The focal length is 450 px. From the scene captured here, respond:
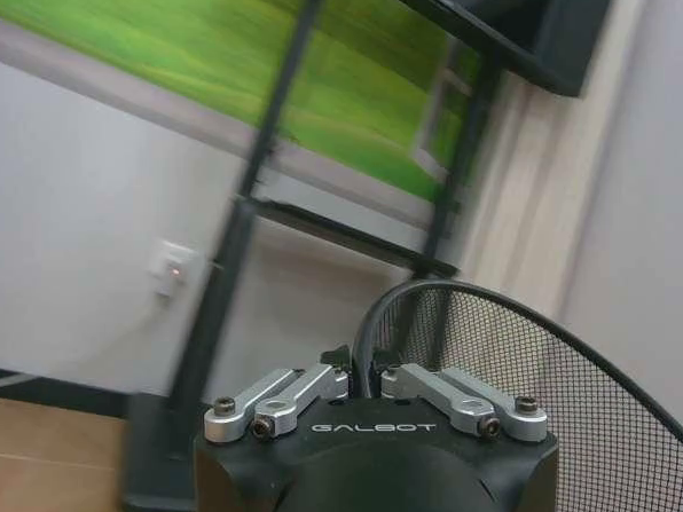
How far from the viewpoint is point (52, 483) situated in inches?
29.76

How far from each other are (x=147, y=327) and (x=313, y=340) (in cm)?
42.4

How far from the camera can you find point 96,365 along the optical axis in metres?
1.038

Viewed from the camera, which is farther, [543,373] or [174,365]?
[543,373]

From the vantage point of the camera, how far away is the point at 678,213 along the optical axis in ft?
3.771

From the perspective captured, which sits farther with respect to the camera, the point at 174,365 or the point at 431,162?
the point at 431,162

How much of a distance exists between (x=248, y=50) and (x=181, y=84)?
7.27 inches

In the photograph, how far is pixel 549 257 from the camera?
4.316 feet

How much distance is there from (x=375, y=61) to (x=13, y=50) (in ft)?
2.763

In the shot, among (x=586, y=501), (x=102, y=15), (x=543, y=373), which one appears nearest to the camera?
(x=102, y=15)

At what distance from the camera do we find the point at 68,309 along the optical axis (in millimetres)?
1009

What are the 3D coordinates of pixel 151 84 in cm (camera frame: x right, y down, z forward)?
(-43.9, -39.8, 103.4)

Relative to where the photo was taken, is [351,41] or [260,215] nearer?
[260,215]

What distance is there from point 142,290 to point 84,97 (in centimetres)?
45.0

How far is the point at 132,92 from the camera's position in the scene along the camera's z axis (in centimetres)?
102.0

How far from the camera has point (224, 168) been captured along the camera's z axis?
1108 millimetres

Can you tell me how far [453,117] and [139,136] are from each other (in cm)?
86.2

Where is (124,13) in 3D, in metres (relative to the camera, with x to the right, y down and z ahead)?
(-0.489, -0.547, 1.002)

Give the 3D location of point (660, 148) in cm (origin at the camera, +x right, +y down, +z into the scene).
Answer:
(87.7, -29.6, 124.2)

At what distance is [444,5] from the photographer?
3.355ft

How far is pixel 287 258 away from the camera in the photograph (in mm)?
1185

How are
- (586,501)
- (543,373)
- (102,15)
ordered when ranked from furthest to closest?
(543,373), (586,501), (102,15)

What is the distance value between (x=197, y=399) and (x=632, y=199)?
124.3cm
